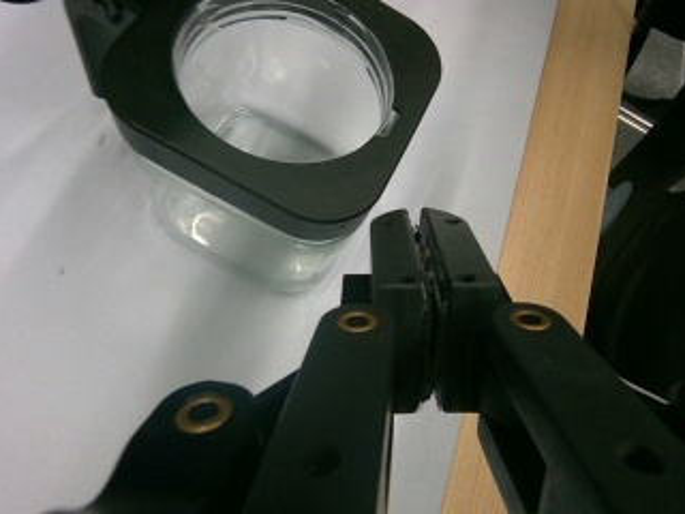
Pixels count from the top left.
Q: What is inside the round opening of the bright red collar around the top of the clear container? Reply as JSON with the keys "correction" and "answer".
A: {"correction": "The collar is black, not bright red.", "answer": "The clear container's open mouth is inside it."}
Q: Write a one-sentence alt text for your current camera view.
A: A black robot gripper with closed jaws beside a clear, black-collared container on a white tabletop.
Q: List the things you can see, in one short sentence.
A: I can see a clear container with a black collar, a white surface, a light wooden edge and my black gripper.
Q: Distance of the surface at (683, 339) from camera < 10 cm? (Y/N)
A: N.
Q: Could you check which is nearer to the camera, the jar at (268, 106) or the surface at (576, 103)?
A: The jar at (268, 106).
